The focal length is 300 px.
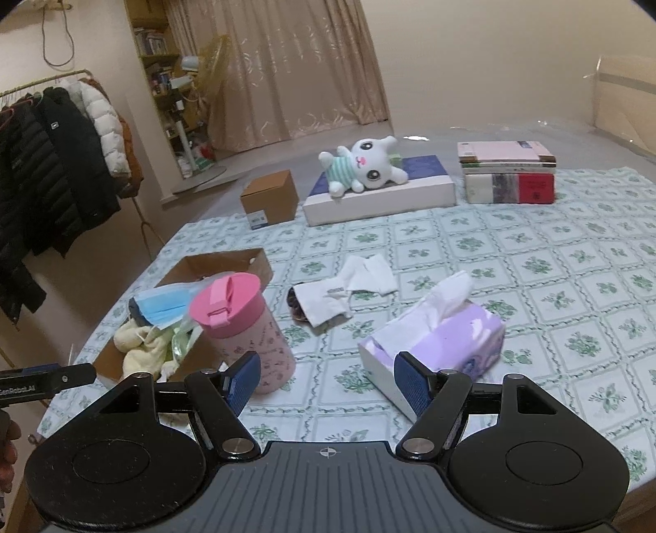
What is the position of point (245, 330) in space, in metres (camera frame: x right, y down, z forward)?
(-0.089, 0.069, 0.320)

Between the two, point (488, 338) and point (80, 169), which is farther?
point (80, 169)

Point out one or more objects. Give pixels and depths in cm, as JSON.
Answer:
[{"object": "plush toy", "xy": [363, 165], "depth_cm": 65.9}]

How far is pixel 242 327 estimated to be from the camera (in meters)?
0.32

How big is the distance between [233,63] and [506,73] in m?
1.88

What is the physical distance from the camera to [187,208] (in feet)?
5.84

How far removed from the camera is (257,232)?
2.633ft

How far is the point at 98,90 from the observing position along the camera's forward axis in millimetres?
943

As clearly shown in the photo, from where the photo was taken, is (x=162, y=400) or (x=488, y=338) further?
(x=488, y=338)

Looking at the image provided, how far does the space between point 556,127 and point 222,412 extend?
1.79 metres

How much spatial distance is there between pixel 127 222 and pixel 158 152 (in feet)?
1.68

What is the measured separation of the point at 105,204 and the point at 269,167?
2.551 ft

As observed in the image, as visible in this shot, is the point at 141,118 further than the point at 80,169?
Yes

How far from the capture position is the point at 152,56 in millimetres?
1565

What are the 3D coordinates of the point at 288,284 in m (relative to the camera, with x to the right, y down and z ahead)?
(-0.072, 0.033, 0.561)

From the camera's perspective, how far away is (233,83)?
1.99 metres

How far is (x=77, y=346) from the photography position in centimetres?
118.2

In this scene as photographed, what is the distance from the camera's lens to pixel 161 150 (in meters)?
1.73
